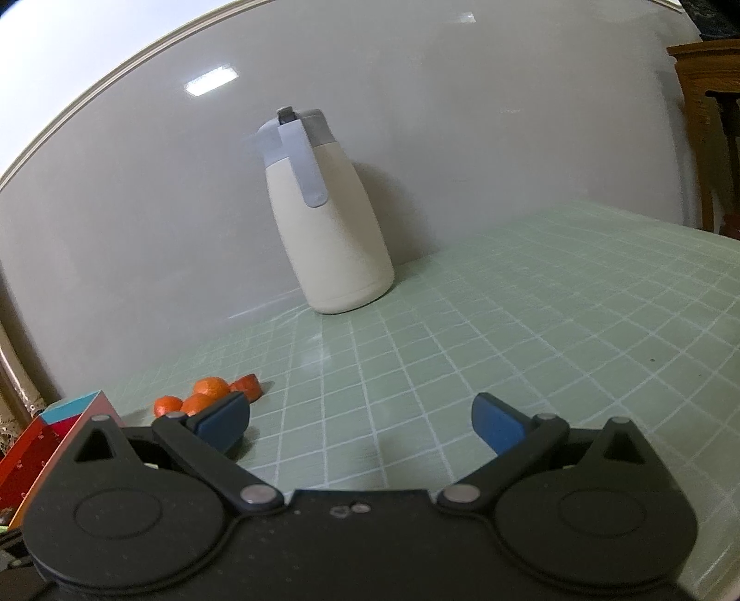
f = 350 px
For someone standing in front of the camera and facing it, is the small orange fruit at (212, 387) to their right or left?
right
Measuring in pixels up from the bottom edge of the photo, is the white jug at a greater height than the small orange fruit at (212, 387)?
yes
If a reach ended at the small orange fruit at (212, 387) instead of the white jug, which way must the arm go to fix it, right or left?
right
